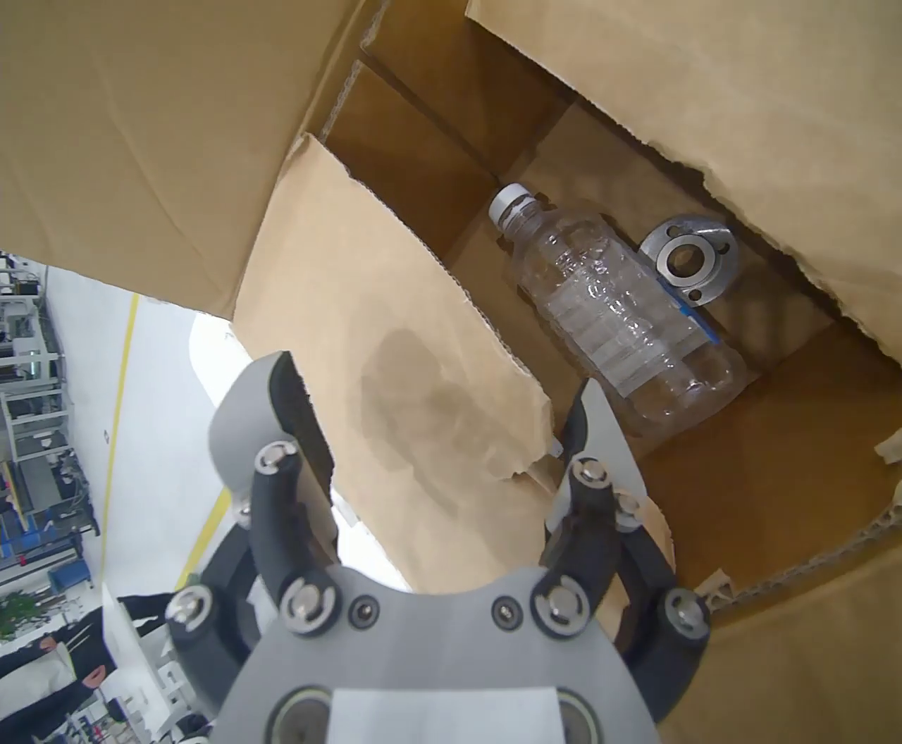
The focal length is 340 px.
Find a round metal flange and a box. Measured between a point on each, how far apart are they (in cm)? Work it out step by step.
Round metal flange: at (706, 241), depth ≈ 20.2 cm
Box: at (158, 166), depth ≈ 14.5 cm
Offset across the image ≈ 29.7 cm
Depth offset = 20.2 − 14.5 = 5.7 cm
Distance = √(offset across the image² + depth offset²) = √(29.7² + 5.7²) = 30.2 cm
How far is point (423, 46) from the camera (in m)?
0.16
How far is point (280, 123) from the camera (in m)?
0.15
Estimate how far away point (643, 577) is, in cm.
7.3
